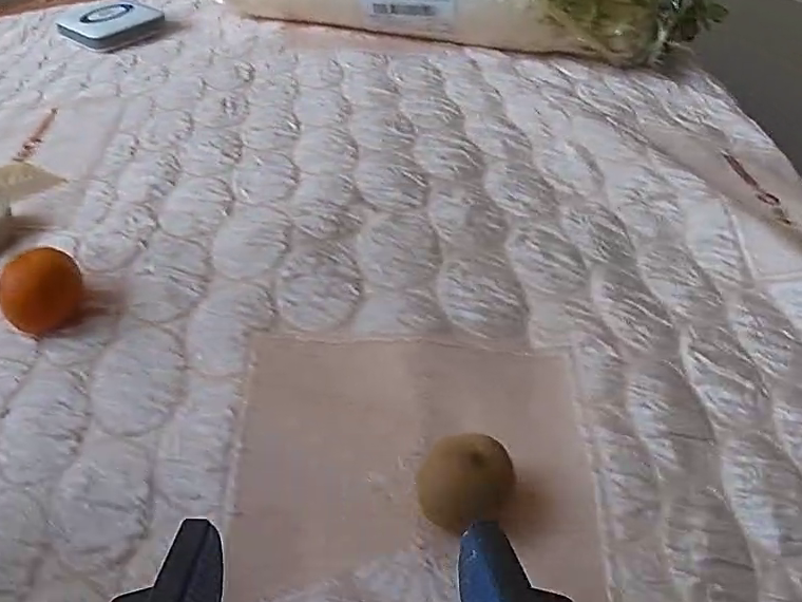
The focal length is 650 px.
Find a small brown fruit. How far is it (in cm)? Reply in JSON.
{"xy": [469, 480], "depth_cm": 15.1}
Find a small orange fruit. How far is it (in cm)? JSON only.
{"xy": [40, 288], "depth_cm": 20.5}
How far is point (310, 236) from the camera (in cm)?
24.5
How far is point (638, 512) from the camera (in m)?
0.16
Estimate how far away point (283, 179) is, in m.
0.27
